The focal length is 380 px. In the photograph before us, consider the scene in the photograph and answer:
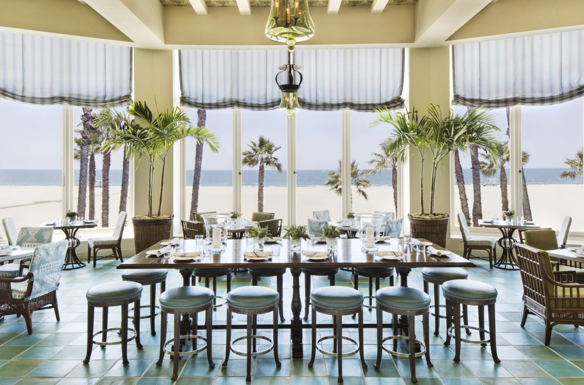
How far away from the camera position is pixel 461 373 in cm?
267

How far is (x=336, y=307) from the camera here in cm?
262

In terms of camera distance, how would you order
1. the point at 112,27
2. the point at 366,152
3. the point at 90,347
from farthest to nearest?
the point at 366,152 → the point at 112,27 → the point at 90,347

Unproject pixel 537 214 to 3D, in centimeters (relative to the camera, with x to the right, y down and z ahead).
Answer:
(799, 73, 1234)

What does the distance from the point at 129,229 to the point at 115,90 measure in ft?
8.22

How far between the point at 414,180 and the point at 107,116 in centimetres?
513

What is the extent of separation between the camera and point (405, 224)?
7.02m

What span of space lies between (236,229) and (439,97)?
4.08 m

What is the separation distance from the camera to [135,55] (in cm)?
645

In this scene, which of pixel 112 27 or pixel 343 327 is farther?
pixel 112 27

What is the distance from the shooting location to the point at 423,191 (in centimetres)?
629

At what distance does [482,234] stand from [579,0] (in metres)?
3.82

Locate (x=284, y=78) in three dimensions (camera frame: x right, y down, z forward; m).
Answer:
(-0.08, -1.18, 3.90)

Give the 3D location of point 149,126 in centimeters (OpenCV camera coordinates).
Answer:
(-234, -108, 620)

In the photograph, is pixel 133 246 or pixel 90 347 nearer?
pixel 90 347

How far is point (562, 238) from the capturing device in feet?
16.5

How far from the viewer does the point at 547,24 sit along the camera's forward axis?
5.56 meters

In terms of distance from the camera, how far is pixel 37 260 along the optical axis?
3305 millimetres

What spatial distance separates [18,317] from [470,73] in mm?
7185

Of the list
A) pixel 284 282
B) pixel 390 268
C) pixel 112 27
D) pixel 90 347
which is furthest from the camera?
pixel 112 27

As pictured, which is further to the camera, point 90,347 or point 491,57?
point 491,57

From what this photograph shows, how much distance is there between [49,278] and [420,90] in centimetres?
597

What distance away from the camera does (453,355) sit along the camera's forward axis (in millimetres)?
2957
